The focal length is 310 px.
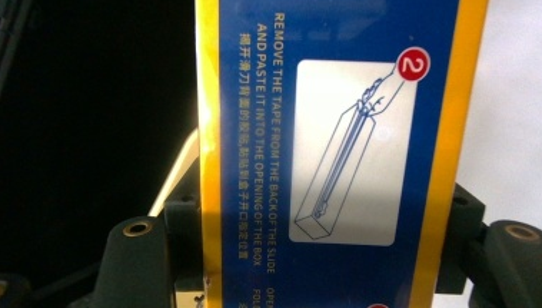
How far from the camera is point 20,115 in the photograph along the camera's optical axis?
0.786 m

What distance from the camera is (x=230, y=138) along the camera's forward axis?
6.8cm

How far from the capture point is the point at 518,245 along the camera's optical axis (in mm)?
63

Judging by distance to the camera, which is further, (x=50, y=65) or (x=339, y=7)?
(x=50, y=65)

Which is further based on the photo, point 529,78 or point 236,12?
point 529,78

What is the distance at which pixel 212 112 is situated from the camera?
0.067 metres

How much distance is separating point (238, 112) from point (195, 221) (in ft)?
0.094

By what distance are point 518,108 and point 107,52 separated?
895 millimetres

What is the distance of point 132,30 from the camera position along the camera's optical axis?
83.8 centimetres

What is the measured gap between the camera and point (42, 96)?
797 millimetres

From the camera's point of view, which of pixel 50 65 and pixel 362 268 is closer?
pixel 362 268

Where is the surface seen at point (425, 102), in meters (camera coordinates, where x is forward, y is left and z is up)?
(0.064, -0.032, 0.011)

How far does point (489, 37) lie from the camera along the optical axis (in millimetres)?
290

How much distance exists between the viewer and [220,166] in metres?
0.070

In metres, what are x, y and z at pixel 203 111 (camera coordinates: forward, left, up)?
(0.067, 0.014, 0.009)

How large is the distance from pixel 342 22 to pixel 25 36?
3.047ft

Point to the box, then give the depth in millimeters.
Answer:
(339, 152), 67 millimeters

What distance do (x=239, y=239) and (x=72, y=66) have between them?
0.926m
